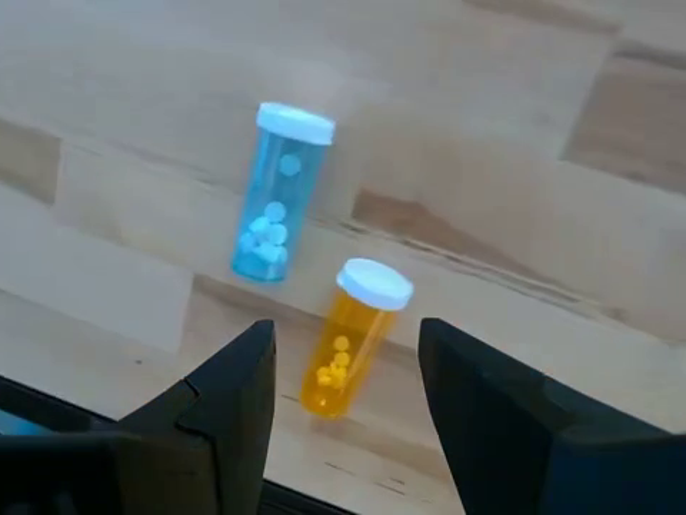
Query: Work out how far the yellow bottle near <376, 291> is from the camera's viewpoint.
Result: Approximately 16.7 centimeters
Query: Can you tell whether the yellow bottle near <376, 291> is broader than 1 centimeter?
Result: Yes
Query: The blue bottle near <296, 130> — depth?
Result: Approximately 15.5 centimeters
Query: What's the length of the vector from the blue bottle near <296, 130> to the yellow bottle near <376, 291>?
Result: Approximately 6.3 centimeters
